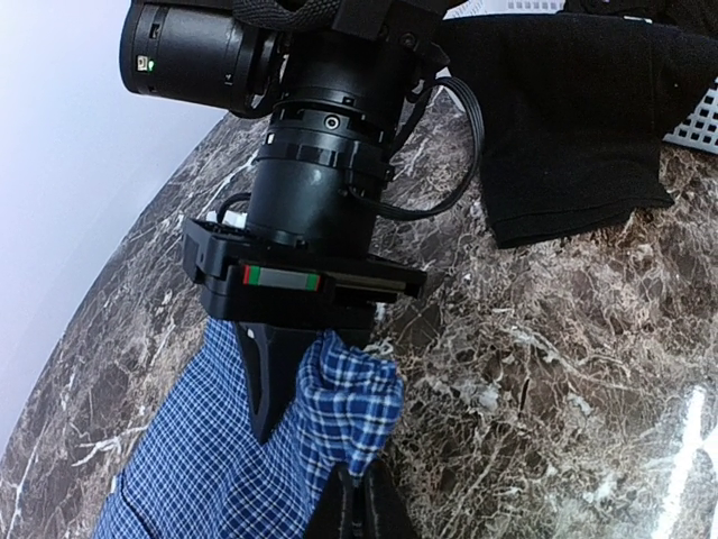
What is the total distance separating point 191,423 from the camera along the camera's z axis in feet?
0.688

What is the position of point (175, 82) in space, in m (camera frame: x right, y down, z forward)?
(-0.071, -0.077, 0.134)

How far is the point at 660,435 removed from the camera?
0.448ft

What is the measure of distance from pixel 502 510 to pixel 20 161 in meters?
0.556

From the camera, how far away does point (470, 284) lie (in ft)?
0.750

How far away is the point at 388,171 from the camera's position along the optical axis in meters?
0.152

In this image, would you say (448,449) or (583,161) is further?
(583,161)

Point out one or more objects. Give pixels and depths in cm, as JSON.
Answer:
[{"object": "blue-and-white check shirt", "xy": [181, 473], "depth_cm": 19.1}]

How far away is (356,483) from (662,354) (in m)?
0.184

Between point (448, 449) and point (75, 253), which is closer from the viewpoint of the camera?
point (448, 449)

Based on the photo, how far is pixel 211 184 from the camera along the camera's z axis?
414 mm

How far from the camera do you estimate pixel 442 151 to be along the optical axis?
0.303m

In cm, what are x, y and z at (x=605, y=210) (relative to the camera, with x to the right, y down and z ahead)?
(16.5, -3.9, 20.8)

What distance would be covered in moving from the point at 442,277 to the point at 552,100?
0.141 m

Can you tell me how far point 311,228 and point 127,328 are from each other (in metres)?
0.289

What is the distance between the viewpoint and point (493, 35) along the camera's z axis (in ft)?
0.642

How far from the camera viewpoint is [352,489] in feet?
0.253
